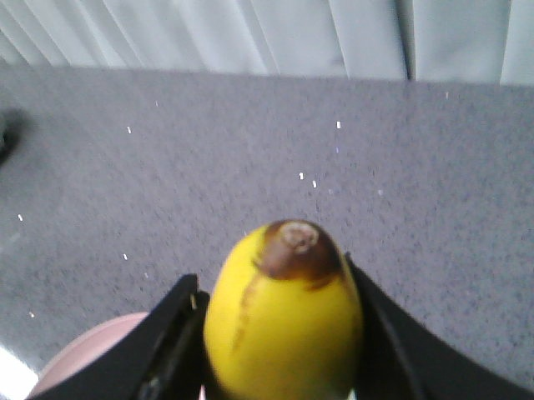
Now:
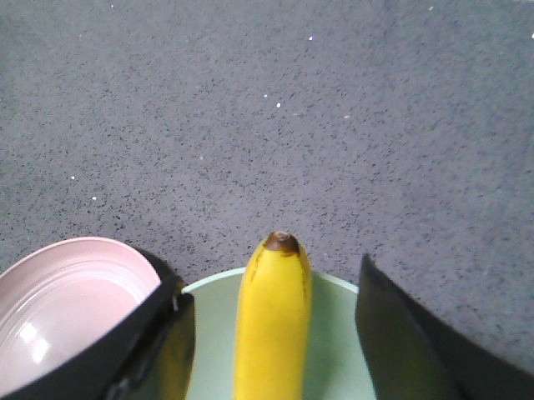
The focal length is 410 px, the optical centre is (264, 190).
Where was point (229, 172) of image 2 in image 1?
hidden
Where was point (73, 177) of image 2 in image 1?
[125, 256]
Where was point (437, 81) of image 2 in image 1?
[461, 157]
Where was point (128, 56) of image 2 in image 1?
[173, 145]
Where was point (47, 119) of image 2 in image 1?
[101, 204]
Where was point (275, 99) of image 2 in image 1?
[311, 179]
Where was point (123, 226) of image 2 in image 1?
hidden
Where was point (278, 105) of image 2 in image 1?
[314, 184]
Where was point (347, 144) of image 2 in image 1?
[383, 217]
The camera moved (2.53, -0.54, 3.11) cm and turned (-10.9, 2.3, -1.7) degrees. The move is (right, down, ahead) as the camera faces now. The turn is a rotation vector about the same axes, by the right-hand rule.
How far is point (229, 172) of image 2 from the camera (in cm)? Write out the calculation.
In image 1: hidden, so can't triangulate
Depth by eye ≈ 40.4 cm
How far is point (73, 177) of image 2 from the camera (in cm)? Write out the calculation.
In image 1: (125, 256)
Lens distortion: small
Without the rotation = (125, 256) rotated by (10.9, -2.3, 1.7) degrees = (107, 173)
Parallax in x = 107 - 73 = 34 px
Pixels from centre = 107 - 264 = -157 px
Depth = (focal length × move right - pixels from centre × move ahead) / parallax = (410 × 2.53 - (-157) × 3.11) / 34 = (1037.3 - (-488.27)) / 34 = 1525.57 / 34 = 44.9 cm
